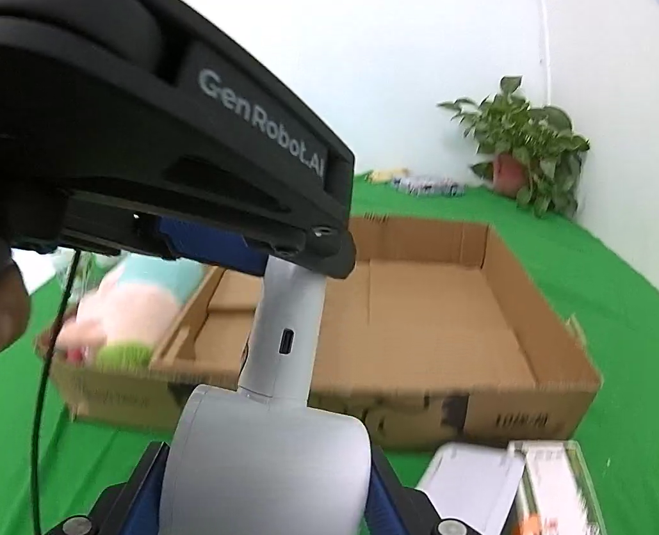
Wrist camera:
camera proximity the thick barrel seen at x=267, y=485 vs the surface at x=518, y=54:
the thick barrel seen at x=267, y=485
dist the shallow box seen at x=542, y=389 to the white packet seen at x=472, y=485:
70 mm
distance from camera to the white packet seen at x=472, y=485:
182 mm
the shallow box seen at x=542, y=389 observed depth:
202 mm
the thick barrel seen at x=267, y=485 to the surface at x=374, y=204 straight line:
816 mm
